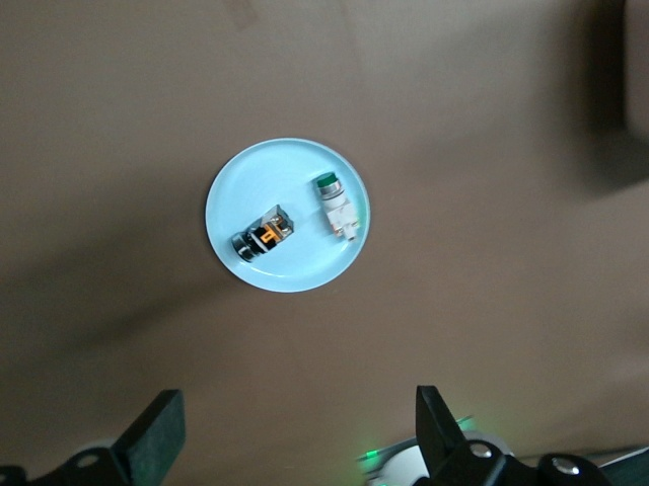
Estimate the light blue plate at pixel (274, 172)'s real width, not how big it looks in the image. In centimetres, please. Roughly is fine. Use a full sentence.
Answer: Measured across, the light blue plate at pixel (274, 172) comes to 19 cm.
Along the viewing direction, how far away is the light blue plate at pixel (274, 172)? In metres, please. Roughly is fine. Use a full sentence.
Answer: The range from the camera to the light blue plate at pixel (274, 172) is 0.44 m.
